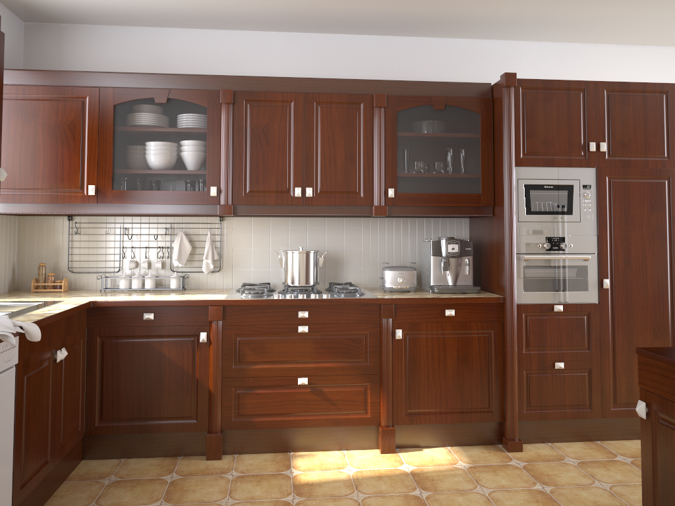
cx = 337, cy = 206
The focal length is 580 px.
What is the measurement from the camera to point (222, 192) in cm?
317

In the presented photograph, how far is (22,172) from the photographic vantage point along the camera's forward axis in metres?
3.08

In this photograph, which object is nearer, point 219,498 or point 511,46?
point 219,498

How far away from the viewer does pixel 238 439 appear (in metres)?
3.04

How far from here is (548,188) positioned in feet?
10.7

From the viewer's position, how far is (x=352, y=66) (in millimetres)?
3768

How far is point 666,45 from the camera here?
3976 mm

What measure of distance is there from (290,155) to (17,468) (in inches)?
74.7

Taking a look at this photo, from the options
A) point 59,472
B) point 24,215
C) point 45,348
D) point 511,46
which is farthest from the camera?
point 511,46

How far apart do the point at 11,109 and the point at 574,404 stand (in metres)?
3.44

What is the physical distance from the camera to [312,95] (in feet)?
10.7

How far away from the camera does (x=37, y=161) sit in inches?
122

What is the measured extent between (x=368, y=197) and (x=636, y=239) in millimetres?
1539

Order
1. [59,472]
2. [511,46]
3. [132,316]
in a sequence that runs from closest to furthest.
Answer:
[59,472]
[132,316]
[511,46]

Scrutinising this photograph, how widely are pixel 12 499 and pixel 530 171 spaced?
9.31ft

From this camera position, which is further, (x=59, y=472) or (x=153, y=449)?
(x=153, y=449)

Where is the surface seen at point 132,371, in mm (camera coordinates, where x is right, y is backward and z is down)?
(-1047, -2982, 844)

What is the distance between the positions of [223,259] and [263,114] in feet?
3.19

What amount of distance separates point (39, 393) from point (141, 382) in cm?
65

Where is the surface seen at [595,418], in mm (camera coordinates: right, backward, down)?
(1428, -3225, 1172)

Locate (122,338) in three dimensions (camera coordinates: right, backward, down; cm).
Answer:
(-111, -299, 68)

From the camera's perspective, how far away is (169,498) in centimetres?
254

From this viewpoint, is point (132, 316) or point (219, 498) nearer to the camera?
point (219, 498)
